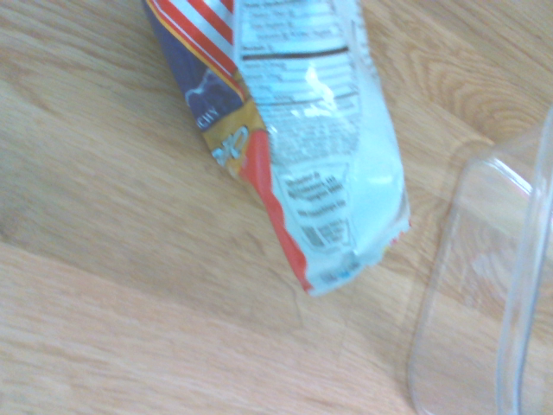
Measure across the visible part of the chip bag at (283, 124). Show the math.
Physical size: about 8.2 cm
Edge pixels: (213, 156), (379, 81)
Size in the image = sqrt((379 - 213)^2 + (156 - 81)^2) = 182 px
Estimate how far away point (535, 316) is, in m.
0.329
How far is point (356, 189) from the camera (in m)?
0.220
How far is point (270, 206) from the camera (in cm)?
20.9
